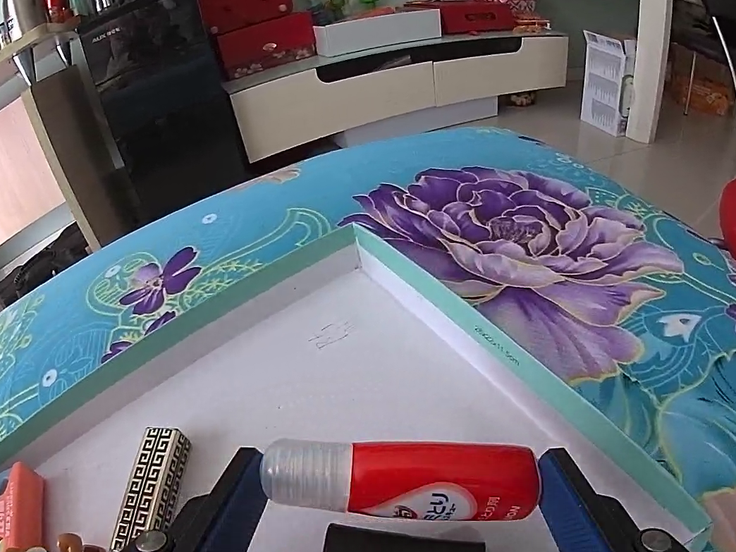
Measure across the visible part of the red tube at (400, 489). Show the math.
Physical size ≈ 2.0 cm
Endpoints: (400, 518), (401, 441)
Apparent size = √((401 − 400)² + (518 − 441)²) = 77 px
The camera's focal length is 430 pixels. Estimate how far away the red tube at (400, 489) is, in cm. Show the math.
Distance = focal length × physical size / apparent size = 430 × 2.0 / 77 = 11.2 cm
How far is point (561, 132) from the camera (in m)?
1.393
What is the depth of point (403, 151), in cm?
35.4
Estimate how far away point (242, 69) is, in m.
1.084
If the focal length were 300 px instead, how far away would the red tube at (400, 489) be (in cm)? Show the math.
Distance = focal length × physical size / apparent size = 300 × 2.0 / 77 = 7.8 cm
